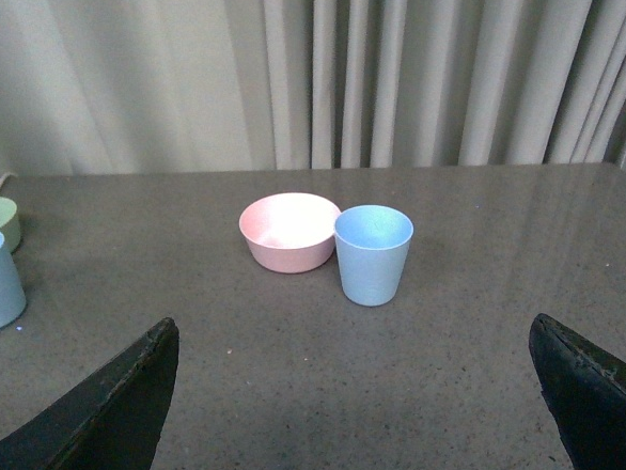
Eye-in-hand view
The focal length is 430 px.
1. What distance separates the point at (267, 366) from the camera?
37.6 cm
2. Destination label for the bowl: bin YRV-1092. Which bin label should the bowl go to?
The bowl should go to bin YRV-1092.
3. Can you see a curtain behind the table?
Yes, there is a pale curtain behind the table.
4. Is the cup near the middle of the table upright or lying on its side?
Upright
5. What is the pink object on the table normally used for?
Holding food
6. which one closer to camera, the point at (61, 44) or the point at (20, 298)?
the point at (20, 298)
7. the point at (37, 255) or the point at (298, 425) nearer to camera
the point at (298, 425)
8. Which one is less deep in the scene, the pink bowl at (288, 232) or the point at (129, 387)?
the point at (129, 387)
